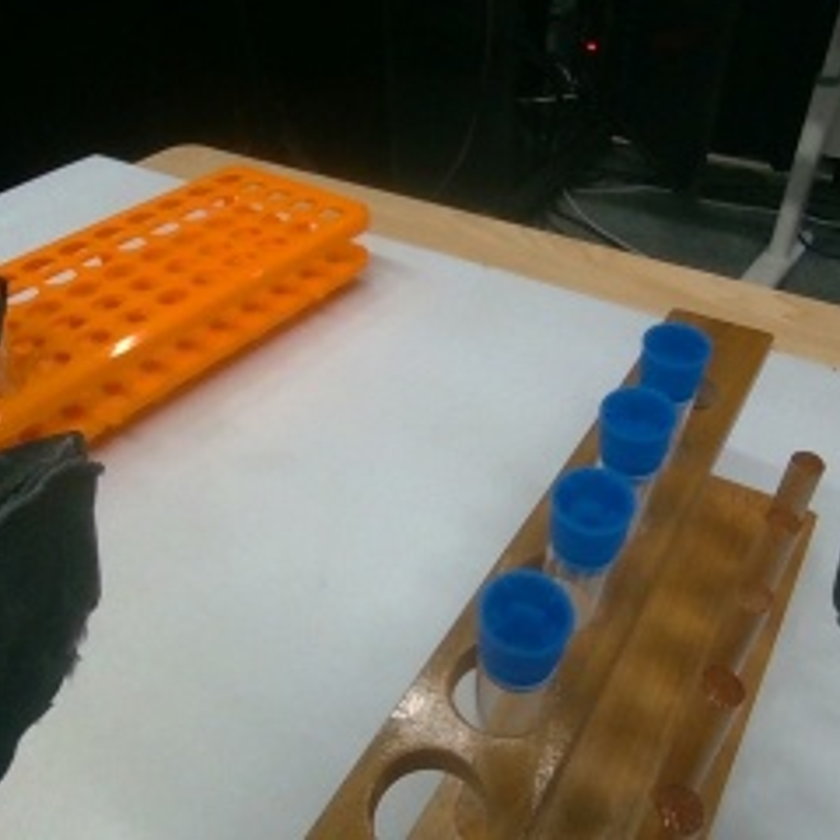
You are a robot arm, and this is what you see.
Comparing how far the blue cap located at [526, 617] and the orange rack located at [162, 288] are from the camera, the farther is the orange rack.
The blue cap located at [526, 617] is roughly 1.5 cm across.
